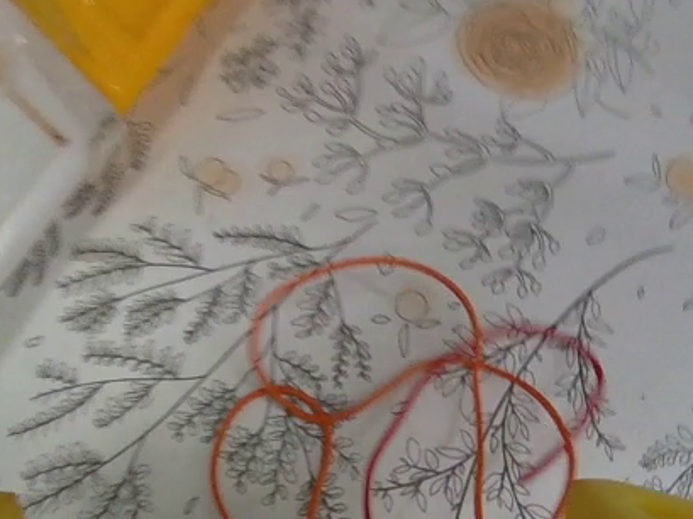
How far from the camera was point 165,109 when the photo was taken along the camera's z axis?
0.199 meters

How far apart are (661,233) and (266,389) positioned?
0.399ft

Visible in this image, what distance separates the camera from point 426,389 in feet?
0.573

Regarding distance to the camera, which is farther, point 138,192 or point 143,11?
point 138,192

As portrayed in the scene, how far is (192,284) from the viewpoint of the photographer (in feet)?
0.587

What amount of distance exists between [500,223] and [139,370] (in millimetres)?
109

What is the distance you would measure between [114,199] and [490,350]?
0.372 feet

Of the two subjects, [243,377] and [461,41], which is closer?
[243,377]

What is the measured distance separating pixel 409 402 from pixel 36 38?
12.6 centimetres

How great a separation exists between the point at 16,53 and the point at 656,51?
0.193 metres

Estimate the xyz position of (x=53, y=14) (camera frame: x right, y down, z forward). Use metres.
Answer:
(-0.067, -0.056, 0.146)

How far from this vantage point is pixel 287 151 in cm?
19.7

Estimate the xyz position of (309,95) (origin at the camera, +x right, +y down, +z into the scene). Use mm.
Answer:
(-12, -50, 205)

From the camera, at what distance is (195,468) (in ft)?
0.528

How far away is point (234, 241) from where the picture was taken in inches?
7.28

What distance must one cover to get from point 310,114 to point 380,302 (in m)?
0.063

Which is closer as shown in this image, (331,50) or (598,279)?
(598,279)

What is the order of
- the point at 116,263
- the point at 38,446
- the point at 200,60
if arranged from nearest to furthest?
the point at 38,446
the point at 116,263
the point at 200,60

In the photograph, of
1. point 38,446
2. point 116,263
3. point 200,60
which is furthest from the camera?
point 200,60

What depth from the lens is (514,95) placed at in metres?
0.213

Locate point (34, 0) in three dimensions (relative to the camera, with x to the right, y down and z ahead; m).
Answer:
(-0.070, -0.058, 0.143)

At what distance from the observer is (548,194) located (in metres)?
0.200

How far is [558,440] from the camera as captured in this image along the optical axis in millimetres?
173
